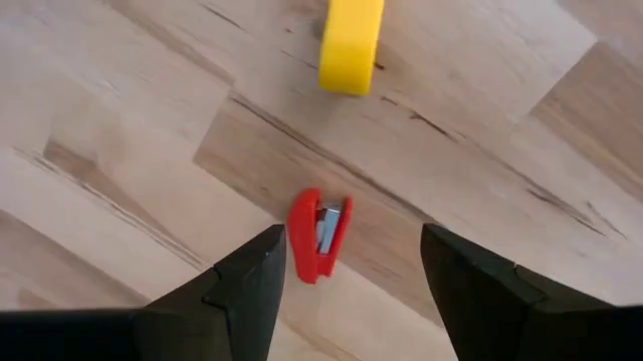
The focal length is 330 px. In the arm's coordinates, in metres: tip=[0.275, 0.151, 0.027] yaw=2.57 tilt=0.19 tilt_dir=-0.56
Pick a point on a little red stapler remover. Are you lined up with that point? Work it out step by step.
Little red stapler remover: at (318, 233)
Where the gripper would land: (367, 193)
Gap right in the image ≈ -0.018 m
Gap up in the image ≈ -0.013 m
Image right, in the arm's axes = (cos(yaw), sin(yaw)) = (cos(2.57), sin(2.57)) = (-0.841, 0.541)
Image up, in the arm's axes = (-sin(yaw), cos(yaw)) = (-0.541, -0.841)
Move = gap right · image right + gap up · image up = -0.018 · (-0.841, 0.541) + (-0.013) · (-0.541, -0.841) = (0.022, 0.001) m
Goal = tip + move = (0.275, 0.151) + (0.022, 0.001) = (0.297, 0.152) m
Distance to move = √(0.022² + 0.001²) = 0.022 m
Lined up (within 0.02 m)? 0.022 ≥ 0.02, so no
